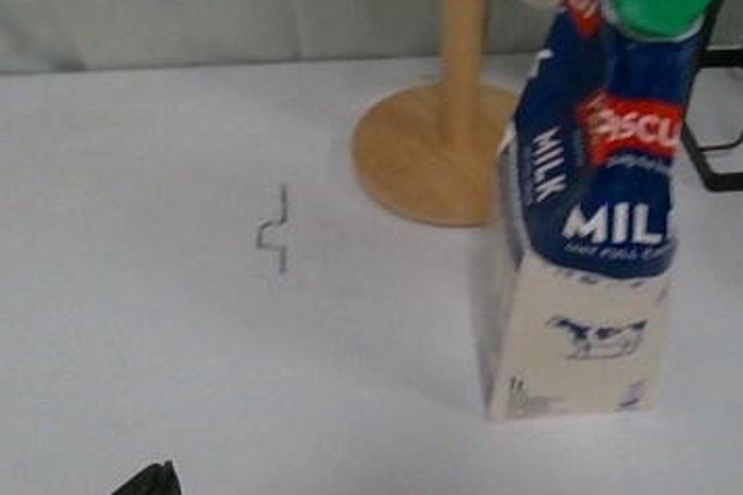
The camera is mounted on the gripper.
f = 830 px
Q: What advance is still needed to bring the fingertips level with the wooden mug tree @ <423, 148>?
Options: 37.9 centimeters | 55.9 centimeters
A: 37.9 centimeters
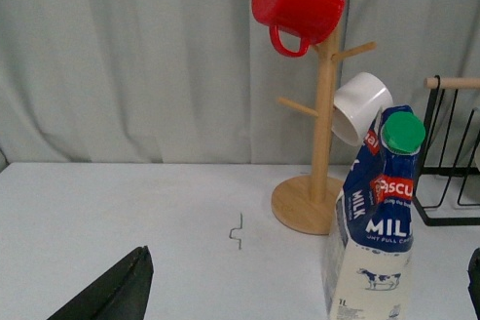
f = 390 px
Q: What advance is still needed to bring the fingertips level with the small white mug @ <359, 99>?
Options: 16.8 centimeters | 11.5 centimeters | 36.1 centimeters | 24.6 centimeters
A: 36.1 centimeters
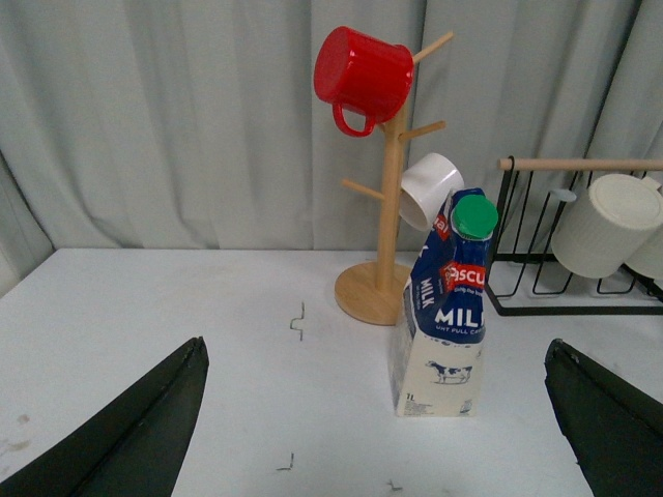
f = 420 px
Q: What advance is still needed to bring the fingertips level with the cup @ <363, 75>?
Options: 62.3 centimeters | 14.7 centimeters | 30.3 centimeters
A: 30.3 centimeters
